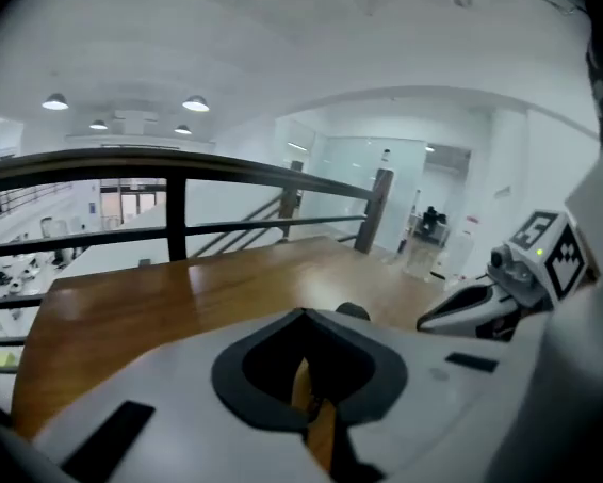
(1) ok so the spot at pixel (440,300) and the spot at pixel (270,214), which one is further away from the camera in this shot
Solution: the spot at pixel (270,214)
(2) Relative to the camera, is the spot at pixel (427,239) nearer than the spot at pixel (401,116)? Reply YES or NO.
Solution: NO
(3) For the log: distance between the spot at pixel (440,300) and the spot at pixel (270,214)?
Solution: ~2.31 m
